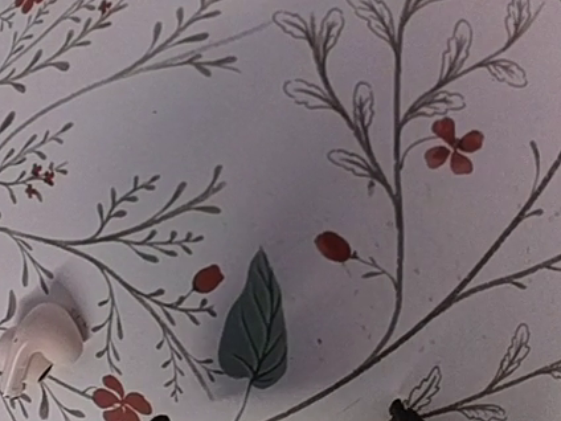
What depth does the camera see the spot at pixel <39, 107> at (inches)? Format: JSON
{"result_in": 4.5}
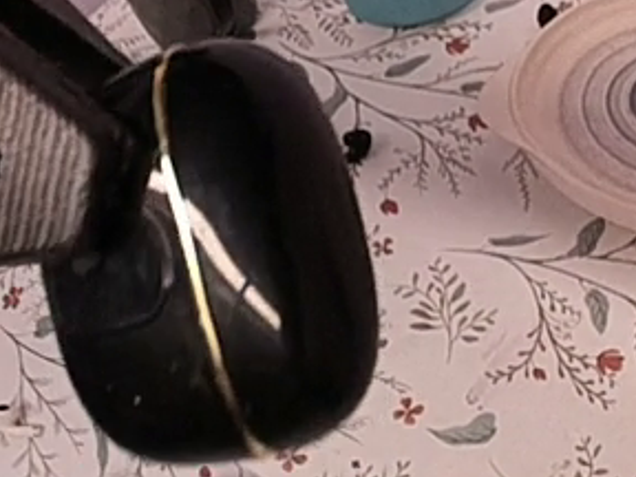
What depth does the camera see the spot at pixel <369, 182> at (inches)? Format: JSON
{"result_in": 16.0}
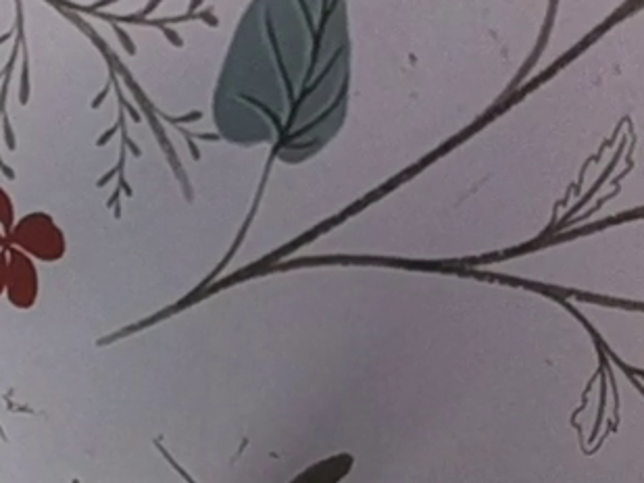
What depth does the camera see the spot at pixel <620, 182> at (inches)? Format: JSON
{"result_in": 3.2}
